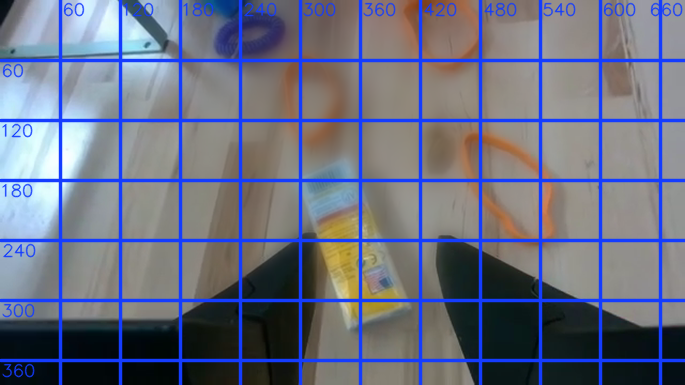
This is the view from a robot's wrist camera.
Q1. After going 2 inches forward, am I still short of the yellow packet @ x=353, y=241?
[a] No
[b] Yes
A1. [b] Yes

